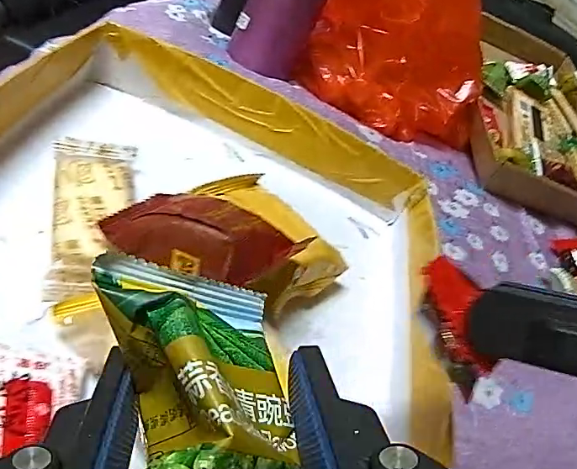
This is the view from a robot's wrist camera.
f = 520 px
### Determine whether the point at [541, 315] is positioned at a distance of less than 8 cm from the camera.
no

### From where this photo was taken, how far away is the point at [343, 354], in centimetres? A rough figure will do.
24

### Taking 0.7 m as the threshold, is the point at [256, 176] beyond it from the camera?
no

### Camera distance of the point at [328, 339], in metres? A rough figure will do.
0.25

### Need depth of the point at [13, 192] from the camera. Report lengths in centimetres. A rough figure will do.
22

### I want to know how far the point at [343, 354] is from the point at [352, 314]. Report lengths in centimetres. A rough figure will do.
3

